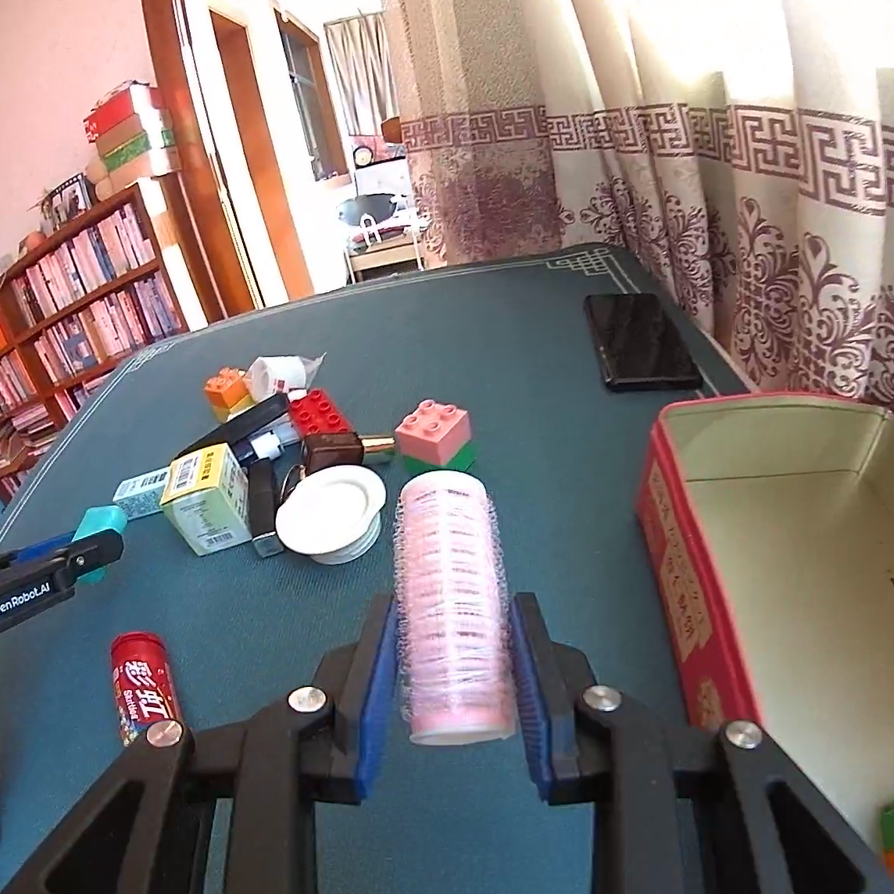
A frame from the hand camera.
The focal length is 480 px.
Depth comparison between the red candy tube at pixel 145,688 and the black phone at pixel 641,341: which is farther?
black phone
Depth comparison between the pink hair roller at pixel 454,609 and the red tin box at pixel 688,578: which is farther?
red tin box
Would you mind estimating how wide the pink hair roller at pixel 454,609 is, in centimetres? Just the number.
2.8
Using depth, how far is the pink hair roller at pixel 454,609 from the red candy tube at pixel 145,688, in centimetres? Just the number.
18.9
